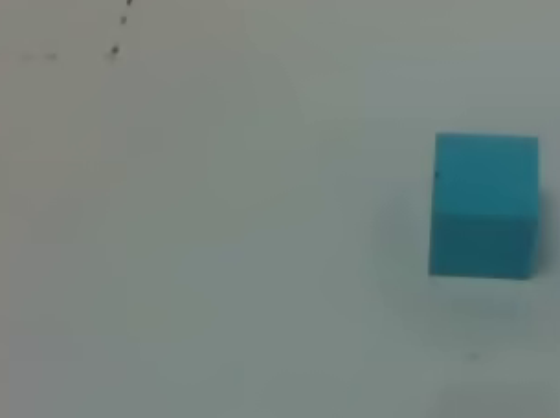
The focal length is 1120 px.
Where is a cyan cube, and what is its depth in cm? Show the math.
Position in the image: (485, 198)
Opposite edges: (483, 275), (489, 136)
Span in pixels = √((489 − 483)² + (275 − 136)²) = 139 px
Real span ≈ 5.4 cm
Distance from the camera = focal length × real span / span in pixels = 1120 × 5.4 / 139 = 43.5 cm
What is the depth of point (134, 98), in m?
0.500
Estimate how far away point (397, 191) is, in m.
0.467
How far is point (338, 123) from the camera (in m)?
0.490
